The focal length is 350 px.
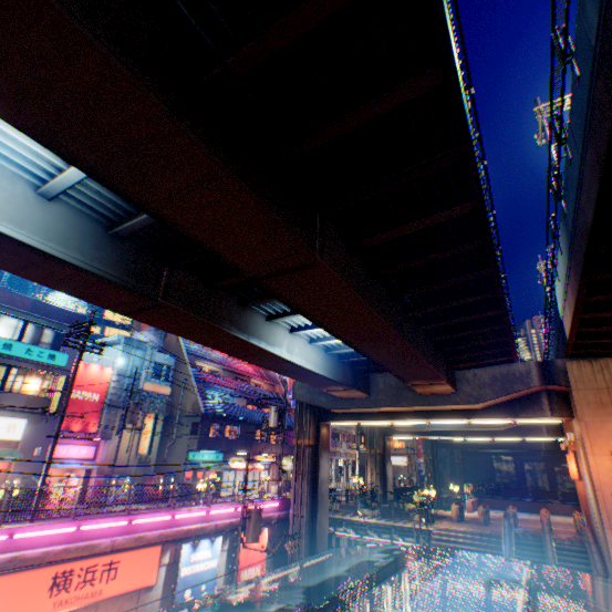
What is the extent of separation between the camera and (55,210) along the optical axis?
8.65 meters

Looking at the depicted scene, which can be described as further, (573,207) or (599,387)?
(599,387)

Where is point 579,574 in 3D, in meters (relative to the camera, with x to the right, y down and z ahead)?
(7.83, 7.71, 9.83)

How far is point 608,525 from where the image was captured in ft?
49.5

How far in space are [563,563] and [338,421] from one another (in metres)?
14.3

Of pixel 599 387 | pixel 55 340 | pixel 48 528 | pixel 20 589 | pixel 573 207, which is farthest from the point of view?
pixel 55 340

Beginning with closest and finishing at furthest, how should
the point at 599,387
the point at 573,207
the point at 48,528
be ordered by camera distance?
the point at 573,207
the point at 48,528
the point at 599,387

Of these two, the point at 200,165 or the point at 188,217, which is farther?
the point at 188,217

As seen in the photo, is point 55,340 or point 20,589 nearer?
point 20,589

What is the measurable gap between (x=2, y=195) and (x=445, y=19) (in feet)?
29.6

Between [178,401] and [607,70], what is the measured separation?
3626 centimetres

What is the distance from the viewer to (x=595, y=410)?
16.8m

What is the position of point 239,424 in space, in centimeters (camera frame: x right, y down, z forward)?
(-720, 1294, 3823)

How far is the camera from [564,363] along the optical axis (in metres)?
18.1

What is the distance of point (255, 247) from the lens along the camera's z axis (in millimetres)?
7692

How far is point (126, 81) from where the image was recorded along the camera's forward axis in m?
4.45

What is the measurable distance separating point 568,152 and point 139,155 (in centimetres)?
1051

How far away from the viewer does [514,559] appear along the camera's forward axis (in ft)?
34.9

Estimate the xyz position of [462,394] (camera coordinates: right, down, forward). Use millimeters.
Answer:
(9118, 5204, 20429)

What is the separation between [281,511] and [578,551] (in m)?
17.4

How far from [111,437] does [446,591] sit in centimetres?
2490

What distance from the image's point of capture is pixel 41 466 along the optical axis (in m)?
22.3

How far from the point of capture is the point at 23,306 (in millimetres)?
23125
